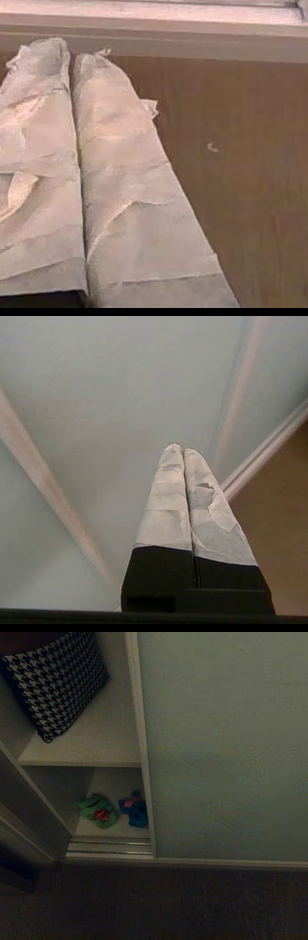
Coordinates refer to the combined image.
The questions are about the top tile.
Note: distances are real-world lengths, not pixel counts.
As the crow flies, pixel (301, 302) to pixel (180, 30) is 0.308 m.
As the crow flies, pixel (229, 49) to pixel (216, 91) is 0.050 m.
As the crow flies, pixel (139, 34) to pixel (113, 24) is 0.035 m.
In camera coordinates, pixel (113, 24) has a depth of 0.763 m.
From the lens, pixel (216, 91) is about 0.817 m away.
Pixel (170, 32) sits 0.785 m from the camera.
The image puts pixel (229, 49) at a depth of 0.821 m.
